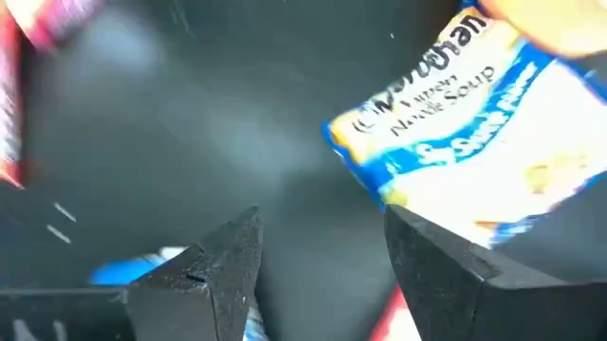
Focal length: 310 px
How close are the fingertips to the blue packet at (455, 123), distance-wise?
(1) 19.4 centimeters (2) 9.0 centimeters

(2) 9.0 centimeters

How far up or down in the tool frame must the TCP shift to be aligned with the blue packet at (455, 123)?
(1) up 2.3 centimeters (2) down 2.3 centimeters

(1) up 2.3 centimeters

